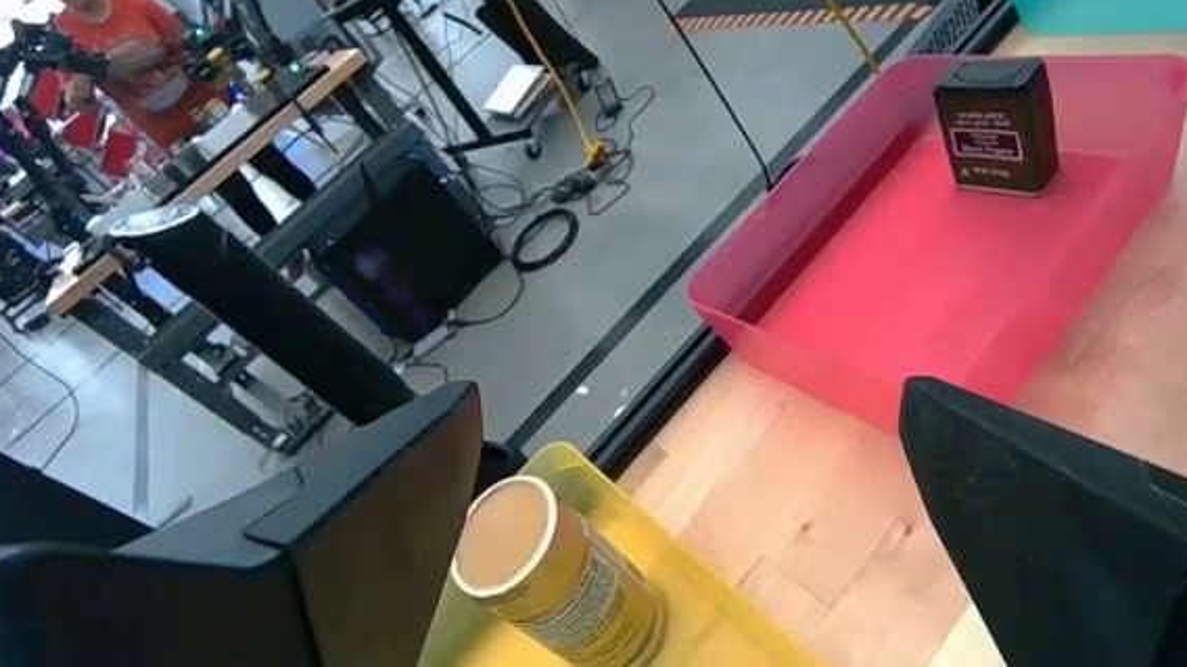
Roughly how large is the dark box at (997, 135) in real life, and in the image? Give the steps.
Actual span ≈ 8.6 cm
Edge pixels: (988, 60), (1005, 191)
Span in pixels = √((1005 − 988)² + (191 − 60)²) = 132 px
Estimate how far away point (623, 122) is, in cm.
291.8
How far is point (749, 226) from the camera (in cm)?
45.4
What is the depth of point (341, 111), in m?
2.90
